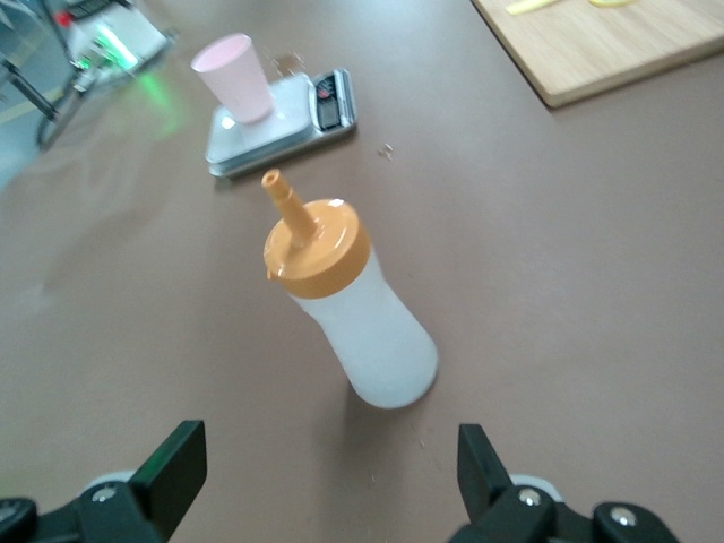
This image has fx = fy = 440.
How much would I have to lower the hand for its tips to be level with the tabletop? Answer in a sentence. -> The tips are 15.1 centimeters up.
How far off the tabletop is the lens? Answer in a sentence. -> It's 30.4 centimeters up.
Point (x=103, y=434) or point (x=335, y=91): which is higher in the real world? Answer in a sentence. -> It's point (x=335, y=91).
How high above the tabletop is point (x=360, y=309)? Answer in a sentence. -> It's 11.9 centimeters up.
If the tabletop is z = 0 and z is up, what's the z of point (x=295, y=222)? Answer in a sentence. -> Its height is 17.5 centimeters.
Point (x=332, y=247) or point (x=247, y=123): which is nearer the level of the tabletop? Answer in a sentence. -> It's point (x=247, y=123).
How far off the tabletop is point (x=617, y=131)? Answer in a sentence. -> It's 0.0 centimeters up.
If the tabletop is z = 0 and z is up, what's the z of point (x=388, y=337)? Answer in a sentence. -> It's 7.9 centimeters up.
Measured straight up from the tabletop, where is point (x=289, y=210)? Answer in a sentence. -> Its height is 18.1 centimeters.
